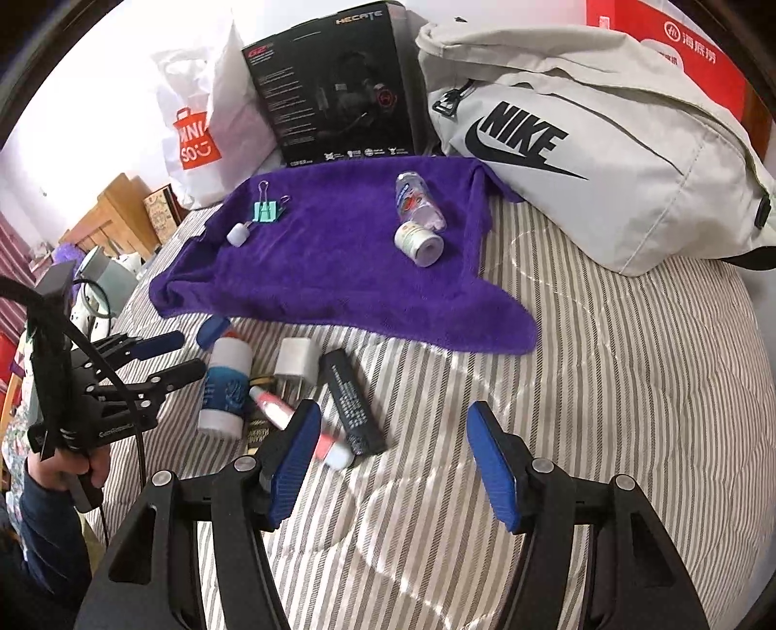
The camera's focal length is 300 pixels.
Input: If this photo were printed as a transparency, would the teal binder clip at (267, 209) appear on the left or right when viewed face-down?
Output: right
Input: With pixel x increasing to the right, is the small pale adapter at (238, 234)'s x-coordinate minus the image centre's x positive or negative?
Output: negative
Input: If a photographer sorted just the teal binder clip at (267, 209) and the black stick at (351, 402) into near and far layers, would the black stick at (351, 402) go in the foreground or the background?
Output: the foreground
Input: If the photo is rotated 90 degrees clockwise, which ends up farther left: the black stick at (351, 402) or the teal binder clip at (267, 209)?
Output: the black stick
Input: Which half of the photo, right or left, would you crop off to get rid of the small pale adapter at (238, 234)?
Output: left
